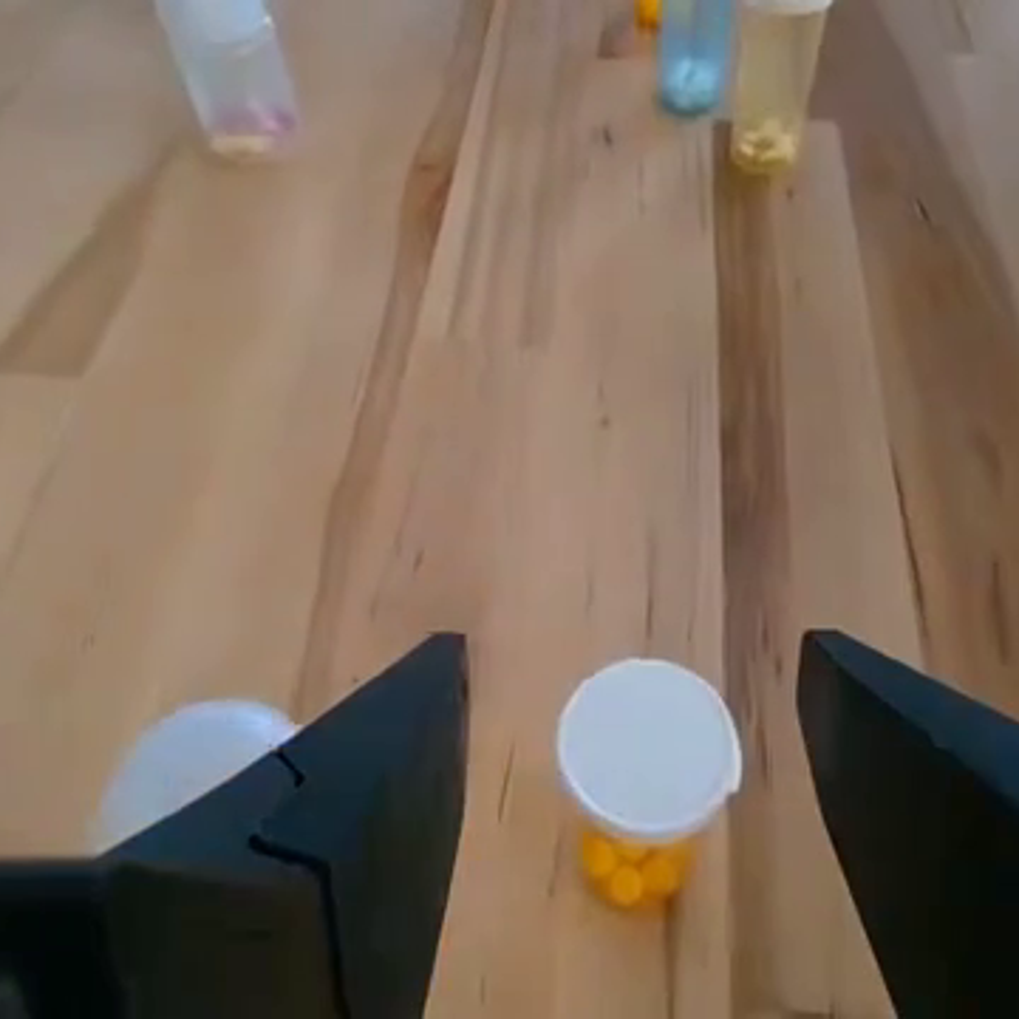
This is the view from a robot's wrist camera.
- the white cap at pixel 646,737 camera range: 131 millimeters
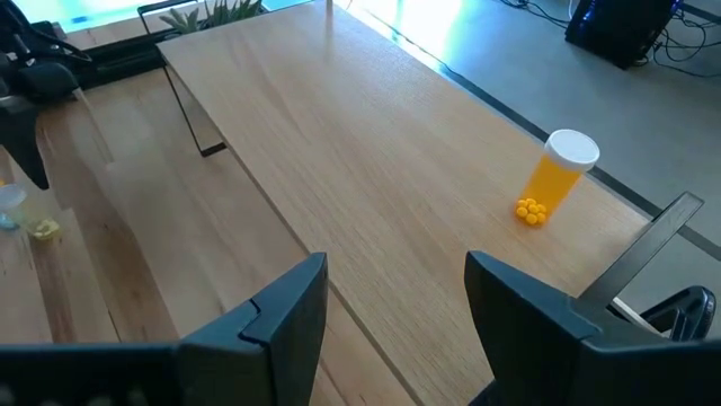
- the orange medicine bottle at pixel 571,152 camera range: 190 millimeters
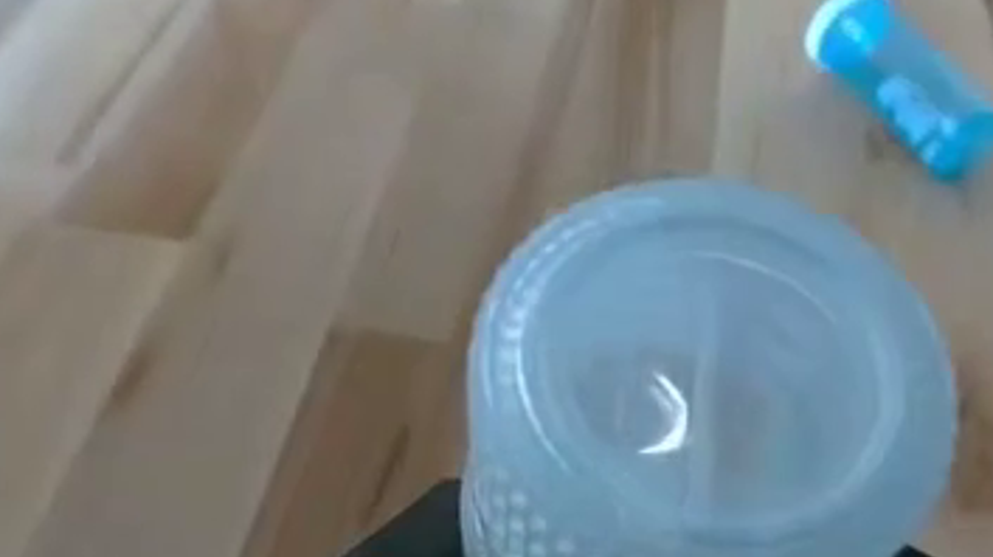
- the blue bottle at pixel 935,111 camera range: 258 millimeters
